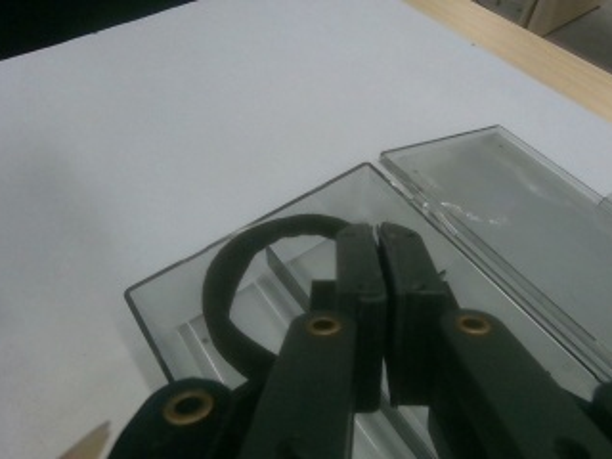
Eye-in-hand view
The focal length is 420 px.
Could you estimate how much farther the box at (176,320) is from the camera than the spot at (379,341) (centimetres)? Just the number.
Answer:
12.9
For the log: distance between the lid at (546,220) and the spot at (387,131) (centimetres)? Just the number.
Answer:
11.7
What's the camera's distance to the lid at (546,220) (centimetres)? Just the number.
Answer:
23.2
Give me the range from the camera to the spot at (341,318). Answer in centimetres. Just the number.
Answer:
7.2
